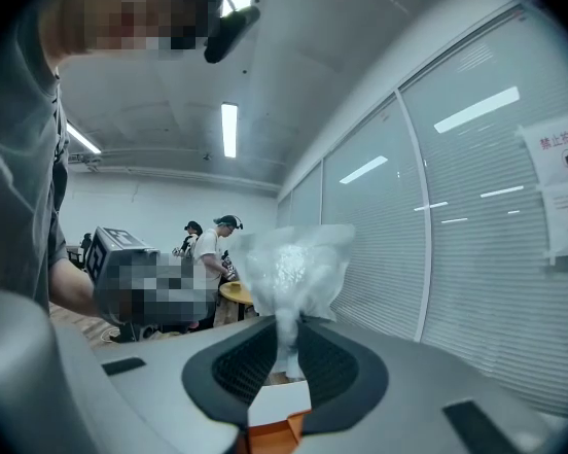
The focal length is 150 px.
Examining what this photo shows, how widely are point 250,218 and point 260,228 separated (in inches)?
13.54

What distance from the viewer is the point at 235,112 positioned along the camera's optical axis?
1702mm

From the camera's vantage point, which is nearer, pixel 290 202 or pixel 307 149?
pixel 307 149

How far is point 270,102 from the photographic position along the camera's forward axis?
226.9 cm

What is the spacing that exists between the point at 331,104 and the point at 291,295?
237.1cm

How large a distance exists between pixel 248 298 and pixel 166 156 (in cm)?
396.6

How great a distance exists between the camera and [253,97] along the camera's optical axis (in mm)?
2185

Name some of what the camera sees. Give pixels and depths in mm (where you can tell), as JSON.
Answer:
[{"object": "bag", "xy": [291, 270], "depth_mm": 108}, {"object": "box", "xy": [272, 442]}]

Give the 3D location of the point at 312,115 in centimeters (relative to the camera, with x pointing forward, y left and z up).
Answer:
(231.4, -46.4, 188.1)

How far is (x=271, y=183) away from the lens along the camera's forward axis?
367.4 cm

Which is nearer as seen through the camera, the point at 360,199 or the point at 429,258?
the point at 429,258

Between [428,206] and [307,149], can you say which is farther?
[307,149]

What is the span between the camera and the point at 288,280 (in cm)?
10.5

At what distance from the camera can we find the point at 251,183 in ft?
11.65

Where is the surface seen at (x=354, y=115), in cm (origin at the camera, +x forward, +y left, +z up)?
(125.1, -66.5, 107.9)

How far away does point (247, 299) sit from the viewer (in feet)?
4.80

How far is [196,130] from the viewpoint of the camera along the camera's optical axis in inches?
114.91

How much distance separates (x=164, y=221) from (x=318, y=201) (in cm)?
361.3
